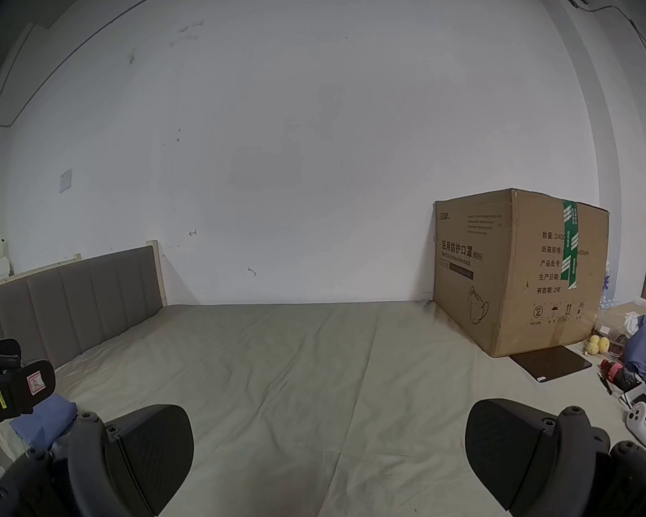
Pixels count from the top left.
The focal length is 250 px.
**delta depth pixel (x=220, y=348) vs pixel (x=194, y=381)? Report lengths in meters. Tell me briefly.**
Something like 0.197 metres.

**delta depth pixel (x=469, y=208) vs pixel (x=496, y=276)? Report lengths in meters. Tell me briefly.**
Something like 0.170 metres.

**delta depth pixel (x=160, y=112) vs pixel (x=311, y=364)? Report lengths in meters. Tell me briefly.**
Something like 0.491 metres.

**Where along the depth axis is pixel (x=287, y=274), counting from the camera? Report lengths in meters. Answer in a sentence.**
Its depth is about 1.206 metres.

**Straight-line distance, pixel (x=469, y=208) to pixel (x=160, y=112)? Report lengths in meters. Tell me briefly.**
Around 1.700 metres.

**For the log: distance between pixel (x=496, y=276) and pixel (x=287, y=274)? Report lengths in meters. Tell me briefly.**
Around 0.907 metres.

